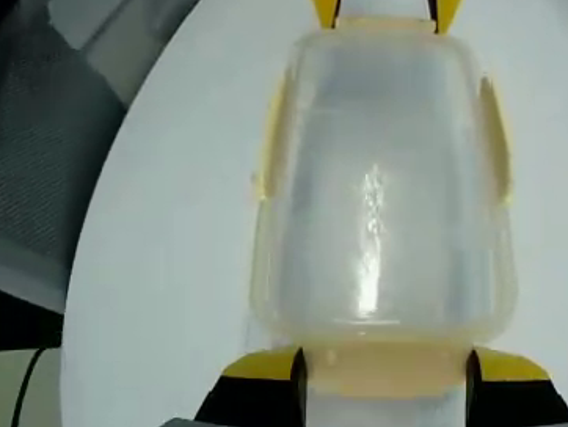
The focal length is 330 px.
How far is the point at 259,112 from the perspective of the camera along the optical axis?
10.51 inches

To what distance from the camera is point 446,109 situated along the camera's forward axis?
7.75 inches

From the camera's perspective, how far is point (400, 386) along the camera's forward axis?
107 mm

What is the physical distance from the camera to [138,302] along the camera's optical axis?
0.742 ft

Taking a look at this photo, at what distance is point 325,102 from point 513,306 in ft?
0.605

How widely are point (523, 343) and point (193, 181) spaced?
10.27 inches

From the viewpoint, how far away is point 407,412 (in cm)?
16.2

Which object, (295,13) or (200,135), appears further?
(295,13)

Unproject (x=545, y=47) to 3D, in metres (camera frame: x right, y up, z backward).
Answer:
(0.269, 0.185, -0.243)

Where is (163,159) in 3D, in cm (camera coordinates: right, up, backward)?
(-10.5, 4.4, -27.0)

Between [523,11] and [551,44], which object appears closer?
[551,44]

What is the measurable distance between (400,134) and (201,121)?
0.558ft

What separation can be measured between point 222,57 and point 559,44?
37.5 centimetres

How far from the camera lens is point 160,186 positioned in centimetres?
26.0

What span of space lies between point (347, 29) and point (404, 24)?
34 millimetres

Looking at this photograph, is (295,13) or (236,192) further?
(295,13)

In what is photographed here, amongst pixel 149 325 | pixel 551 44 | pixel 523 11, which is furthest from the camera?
pixel 523 11

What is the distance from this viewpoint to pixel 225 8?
0.351 metres

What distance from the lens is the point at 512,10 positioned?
0.900ft

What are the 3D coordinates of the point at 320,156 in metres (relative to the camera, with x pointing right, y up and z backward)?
(0.022, 0.035, -0.200)

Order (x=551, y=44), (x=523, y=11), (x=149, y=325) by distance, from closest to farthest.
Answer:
(x=149, y=325) → (x=551, y=44) → (x=523, y=11)

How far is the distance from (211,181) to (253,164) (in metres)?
0.035

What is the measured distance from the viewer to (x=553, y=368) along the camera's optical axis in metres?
0.145
